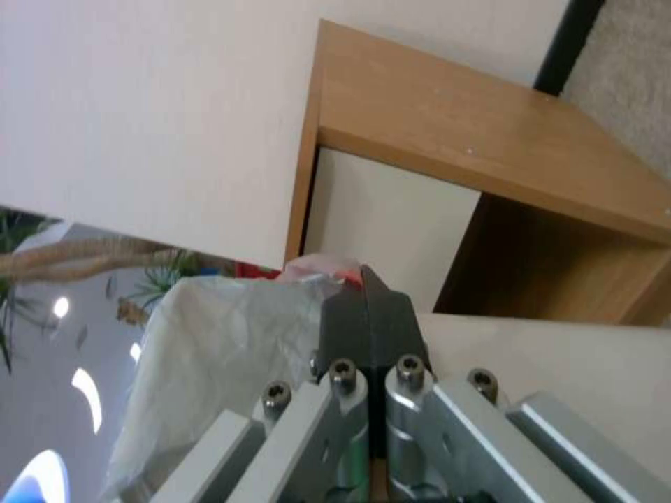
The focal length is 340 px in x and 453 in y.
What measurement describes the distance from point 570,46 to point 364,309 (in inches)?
26.87

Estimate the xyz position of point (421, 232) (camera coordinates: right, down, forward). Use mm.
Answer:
(84, -17, 341)

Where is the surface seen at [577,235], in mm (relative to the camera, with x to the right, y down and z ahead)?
(314, -19, 443)

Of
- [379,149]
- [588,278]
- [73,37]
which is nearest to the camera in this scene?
[379,149]

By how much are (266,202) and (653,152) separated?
2.092 feet

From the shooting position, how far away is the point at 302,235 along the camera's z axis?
0.32 m

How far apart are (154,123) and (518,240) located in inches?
26.67

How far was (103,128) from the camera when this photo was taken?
0.65m

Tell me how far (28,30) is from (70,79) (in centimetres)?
7.3

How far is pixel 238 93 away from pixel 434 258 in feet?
1.48

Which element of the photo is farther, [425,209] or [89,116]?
[89,116]

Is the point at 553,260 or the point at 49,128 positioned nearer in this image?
the point at 553,260

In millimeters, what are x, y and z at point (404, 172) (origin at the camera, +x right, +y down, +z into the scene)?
(60, -55, 306)

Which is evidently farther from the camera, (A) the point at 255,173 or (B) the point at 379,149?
(A) the point at 255,173

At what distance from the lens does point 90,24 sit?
1.866 ft

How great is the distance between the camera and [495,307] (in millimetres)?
598

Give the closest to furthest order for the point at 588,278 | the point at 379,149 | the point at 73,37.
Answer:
the point at 379,149, the point at 588,278, the point at 73,37

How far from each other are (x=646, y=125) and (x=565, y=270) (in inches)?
7.32

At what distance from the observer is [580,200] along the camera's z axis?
310 mm

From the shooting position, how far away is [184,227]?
761mm

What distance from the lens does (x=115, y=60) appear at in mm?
596

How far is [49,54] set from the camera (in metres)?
0.59

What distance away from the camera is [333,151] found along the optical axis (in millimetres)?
290
